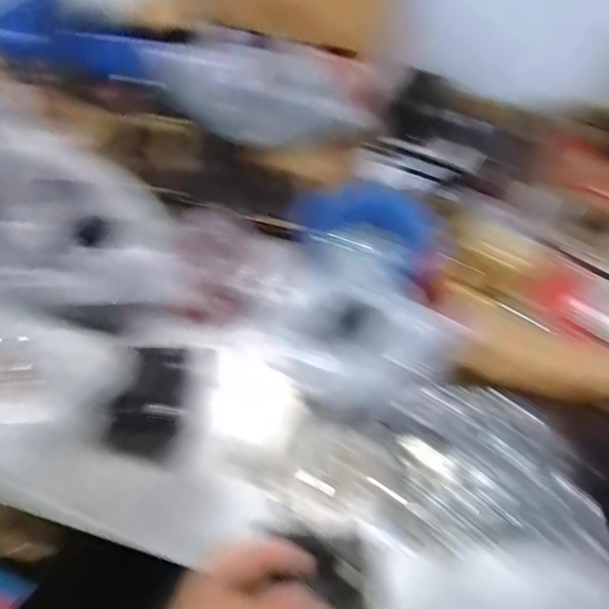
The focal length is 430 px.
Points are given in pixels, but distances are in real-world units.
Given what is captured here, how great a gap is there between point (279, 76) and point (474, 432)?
0.456 metres

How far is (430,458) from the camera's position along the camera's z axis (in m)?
0.392

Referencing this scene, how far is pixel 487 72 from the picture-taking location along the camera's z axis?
1545mm

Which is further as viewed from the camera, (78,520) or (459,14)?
(459,14)

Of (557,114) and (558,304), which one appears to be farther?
(557,114)

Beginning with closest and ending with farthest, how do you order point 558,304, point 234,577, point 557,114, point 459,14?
point 234,577
point 558,304
point 557,114
point 459,14

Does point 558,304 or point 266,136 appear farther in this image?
point 266,136

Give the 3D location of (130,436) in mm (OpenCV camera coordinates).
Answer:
(-161, 122, 395)

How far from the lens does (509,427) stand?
0.392m

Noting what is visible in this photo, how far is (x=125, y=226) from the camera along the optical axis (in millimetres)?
455

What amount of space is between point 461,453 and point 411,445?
0.045m

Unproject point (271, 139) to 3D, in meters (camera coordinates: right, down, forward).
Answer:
(-0.044, -0.215, 0.556)

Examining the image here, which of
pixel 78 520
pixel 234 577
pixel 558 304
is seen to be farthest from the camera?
pixel 558 304

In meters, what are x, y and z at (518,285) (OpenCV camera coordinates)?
(0.248, -0.022, 0.493)

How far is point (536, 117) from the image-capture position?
2.120 feet

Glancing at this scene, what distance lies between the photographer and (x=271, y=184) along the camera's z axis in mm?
553

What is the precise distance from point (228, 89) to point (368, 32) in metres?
0.405

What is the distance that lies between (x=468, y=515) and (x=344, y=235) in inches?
13.34

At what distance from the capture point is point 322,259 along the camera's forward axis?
0.533m

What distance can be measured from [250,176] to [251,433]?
326 millimetres

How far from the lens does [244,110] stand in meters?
0.529

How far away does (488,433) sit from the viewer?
0.392 metres

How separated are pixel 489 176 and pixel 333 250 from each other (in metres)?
0.292
